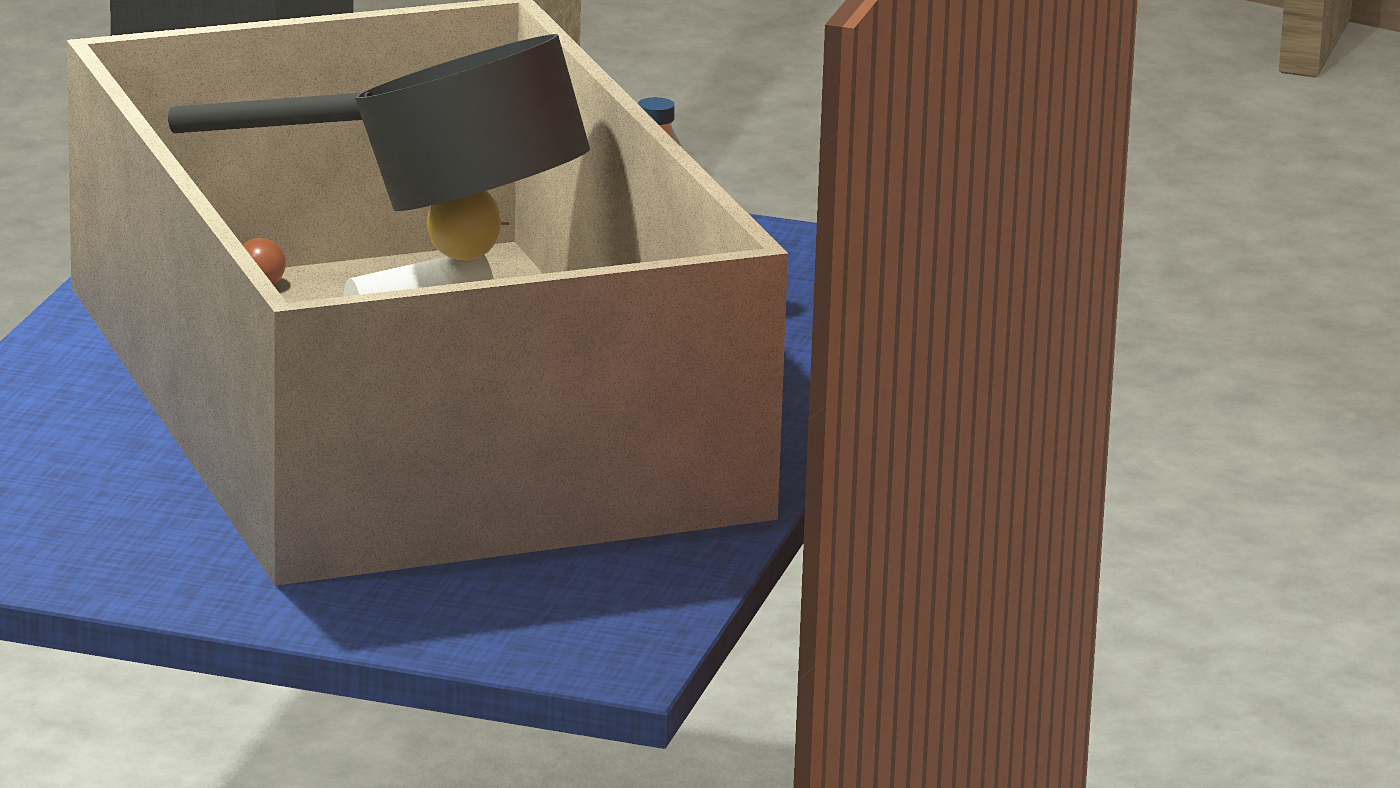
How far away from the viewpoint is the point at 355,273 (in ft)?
14.951

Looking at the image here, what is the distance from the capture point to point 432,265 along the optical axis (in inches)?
172.72

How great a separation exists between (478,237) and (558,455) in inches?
14.29

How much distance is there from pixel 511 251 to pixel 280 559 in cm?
67.8

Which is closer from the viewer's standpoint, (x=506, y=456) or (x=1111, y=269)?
(x=506, y=456)

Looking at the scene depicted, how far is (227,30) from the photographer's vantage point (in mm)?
4462

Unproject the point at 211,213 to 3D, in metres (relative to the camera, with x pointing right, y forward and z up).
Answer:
(-0.369, 4.089, 0.137)

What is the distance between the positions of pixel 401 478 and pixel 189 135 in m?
0.589

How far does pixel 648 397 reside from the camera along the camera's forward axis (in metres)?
4.055

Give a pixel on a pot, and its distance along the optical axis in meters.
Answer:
[441,121], 4.239 meters

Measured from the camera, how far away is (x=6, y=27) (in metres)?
7.162

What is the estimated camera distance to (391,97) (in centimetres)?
425.0

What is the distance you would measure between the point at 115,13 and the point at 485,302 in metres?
2.017

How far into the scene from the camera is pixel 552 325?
4.002 m

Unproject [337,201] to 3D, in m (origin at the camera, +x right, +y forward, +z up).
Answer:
(-0.306, 4.558, 0.162)

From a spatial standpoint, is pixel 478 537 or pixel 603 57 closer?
pixel 478 537

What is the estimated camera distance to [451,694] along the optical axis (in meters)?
3.879

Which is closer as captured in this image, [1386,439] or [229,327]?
[229,327]
